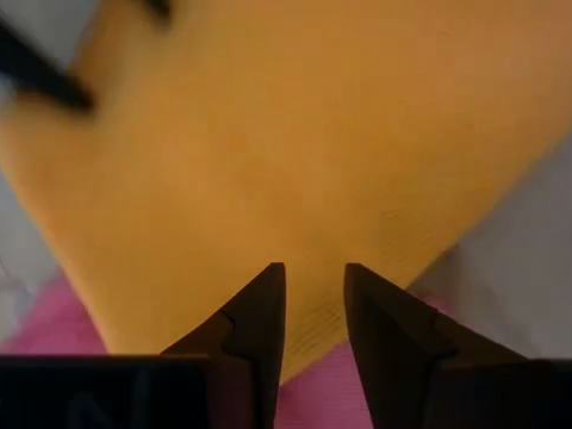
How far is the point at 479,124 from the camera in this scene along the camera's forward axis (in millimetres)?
115

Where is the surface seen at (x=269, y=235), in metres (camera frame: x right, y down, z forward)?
(-0.006, 0.007, 0.132)

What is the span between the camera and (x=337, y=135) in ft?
0.416

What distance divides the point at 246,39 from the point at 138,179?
6.6 cm

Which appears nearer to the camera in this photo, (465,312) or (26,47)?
(465,312)

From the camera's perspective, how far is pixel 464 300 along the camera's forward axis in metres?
0.122

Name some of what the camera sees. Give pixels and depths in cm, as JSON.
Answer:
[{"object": "pink towel", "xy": [322, 396], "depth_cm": 13.5}]

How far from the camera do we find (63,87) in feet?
0.504

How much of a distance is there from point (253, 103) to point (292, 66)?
0.73 inches

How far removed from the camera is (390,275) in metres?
0.120

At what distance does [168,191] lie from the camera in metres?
0.147

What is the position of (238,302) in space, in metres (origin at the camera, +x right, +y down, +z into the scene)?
(-0.010, 0.018, 0.078)

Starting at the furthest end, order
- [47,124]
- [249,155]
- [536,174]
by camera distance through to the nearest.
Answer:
1. [47,124]
2. [249,155]
3. [536,174]

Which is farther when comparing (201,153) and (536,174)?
(201,153)

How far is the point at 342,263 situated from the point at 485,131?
0.059 m

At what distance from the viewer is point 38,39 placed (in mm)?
186

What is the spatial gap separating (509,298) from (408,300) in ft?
0.188

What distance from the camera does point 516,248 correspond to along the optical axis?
0.382ft
